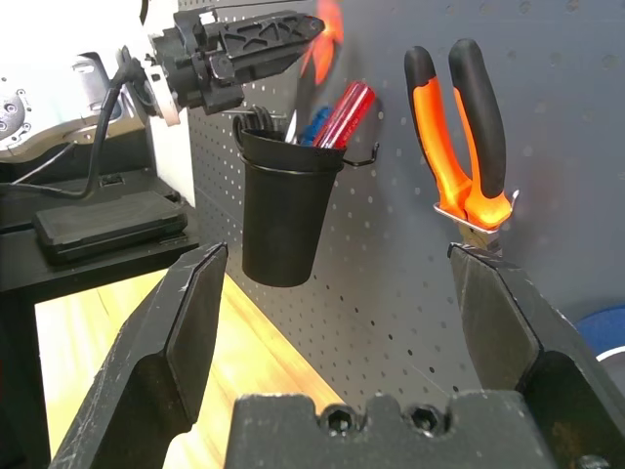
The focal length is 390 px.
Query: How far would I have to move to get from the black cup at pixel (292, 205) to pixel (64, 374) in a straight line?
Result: 15.3 in or so.
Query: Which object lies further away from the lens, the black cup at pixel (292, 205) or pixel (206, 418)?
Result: The more distant is pixel (206, 418).
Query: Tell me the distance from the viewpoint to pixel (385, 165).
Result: Maybe 12.8 in.
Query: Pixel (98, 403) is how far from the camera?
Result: Close to 2.6 in.
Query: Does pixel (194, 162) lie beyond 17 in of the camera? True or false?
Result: True
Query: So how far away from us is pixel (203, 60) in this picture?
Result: Approximately 11.0 in.
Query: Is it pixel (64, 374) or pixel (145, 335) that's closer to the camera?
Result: Going with pixel (145, 335).
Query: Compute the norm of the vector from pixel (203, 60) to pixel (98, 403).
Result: About 10.5 in apart.
